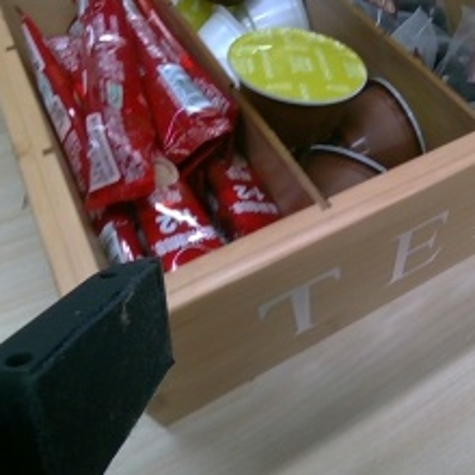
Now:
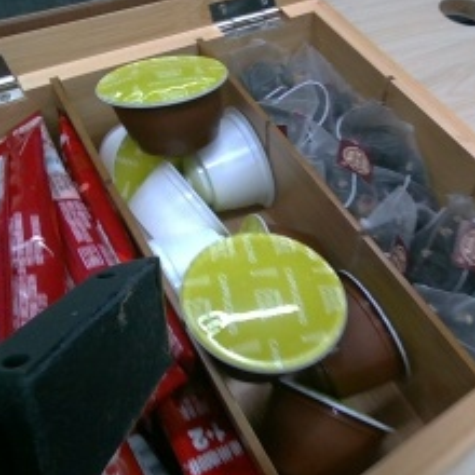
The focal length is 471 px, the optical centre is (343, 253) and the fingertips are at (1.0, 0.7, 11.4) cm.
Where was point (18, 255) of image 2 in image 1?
[100, 42]
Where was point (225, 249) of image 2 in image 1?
[265, 35]
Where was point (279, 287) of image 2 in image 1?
[310, 58]
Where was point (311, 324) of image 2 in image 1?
[335, 80]
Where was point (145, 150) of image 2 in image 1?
out of view
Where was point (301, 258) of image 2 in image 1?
[329, 45]
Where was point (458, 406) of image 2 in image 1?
[461, 139]
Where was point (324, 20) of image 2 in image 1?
out of view
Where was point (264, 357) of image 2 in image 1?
[295, 94]
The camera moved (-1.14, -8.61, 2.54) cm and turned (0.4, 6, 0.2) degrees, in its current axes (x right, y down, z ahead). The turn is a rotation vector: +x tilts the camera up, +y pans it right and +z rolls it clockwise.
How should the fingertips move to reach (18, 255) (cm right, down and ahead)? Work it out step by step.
In image 1: (100, 42)
Lens distortion: small
With the camera's turn undone = (100, 42) rotated by (-0.4, -6, -0.2) degrees = (34, 34)
Parallax in y = 34 - 255 = -221 px
Pixels from centre = 34 - 253 = -219 px
Depth = (focal length * move down - pixels from centre * move ahead) / parallax = (471 * (-8.61) - (-219) * 2.54) / (-221) = (-4055.31 - (-556.26)) / (-221) = -3499.05 / (-221) = 15.8 cm
Right of the camera = (x - centre x) * depth / focal length = (18 - 343) * 15.8 / 471 = -10.9 cm
Down from the camera = (y - centre y) * depth / focal length = (255 - 253) * 15.8 / 471 = 0.1 cm
Offset = (right, down, depth) - fingertips = (-10.9, 0.1, 15.8) - (1.0, 0.7, 11.4) = (-11.9, -0.6, 4.4) cm
Between the fingers? no
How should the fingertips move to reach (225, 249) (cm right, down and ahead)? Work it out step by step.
In image 1: (265, 35)
Lens distortion: small
With the camera's turn undone = (265, 35) rotated by (-0.4, -6, -0.2) degrees = (213, 34)
Parallax in y = 34 - 249 = -215 px
Pixels from centre = 34 - 253 = -219 px
Depth = (focal length * move down - pixels from centre * move ahead) / parallax = (471 * (-8.61) - (-219) * 2.54) / (-215) = (-4055.31 - (-556.26)) / (-215) = -3499.05 / (-215) = 16.3 cm
Right of the camera = (x - centre x) * depth / focal length = (225 - 343) * 16.3 / 471 = -4.1 cm
Down from the camera = (y - centre y) * depth / focal length = (249 - 253) * 16.3 / 471 = -0.1 cm
Offset = (right, down, depth) - fingertips = (-4.1, -0.1, 16.3) - (1.0, 0.7, 11.4) = (-5.1, -0.8, 4.9) cm
Between the fingers? no
